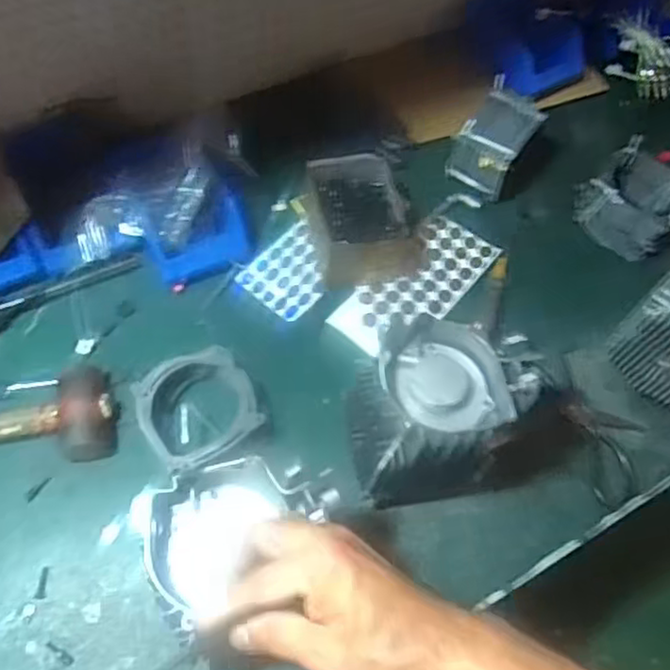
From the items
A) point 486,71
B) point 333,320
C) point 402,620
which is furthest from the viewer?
point 486,71

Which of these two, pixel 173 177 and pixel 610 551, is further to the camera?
pixel 610 551

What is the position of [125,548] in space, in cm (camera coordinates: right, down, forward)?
(-21.9, 22.4, 70.3)

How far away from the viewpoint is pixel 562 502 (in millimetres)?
781

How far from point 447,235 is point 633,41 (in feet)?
1.492

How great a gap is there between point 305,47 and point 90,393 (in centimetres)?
61.6

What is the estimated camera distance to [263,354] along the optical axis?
81.6 centimetres

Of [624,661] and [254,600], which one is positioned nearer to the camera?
[254,600]

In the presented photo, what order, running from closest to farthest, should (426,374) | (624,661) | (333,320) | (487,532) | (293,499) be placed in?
(293,499) < (426,374) < (487,532) < (333,320) < (624,661)

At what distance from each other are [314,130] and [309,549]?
0.825 meters

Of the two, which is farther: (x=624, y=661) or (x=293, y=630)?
(x=624, y=661)

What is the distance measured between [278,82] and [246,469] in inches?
26.70

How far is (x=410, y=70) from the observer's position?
102.9cm

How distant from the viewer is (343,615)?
34.6 centimetres

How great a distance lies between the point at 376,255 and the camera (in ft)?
2.953

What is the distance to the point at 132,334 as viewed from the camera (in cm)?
81.4

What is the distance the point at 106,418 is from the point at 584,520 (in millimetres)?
553

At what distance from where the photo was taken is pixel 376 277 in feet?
2.916

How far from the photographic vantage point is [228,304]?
84.0 cm

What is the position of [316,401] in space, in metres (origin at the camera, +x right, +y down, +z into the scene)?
(-0.022, 0.079, 0.797)

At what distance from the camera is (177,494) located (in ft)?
1.725

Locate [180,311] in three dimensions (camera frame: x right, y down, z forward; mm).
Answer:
(-191, -29, 831)

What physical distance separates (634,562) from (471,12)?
116.1 centimetres
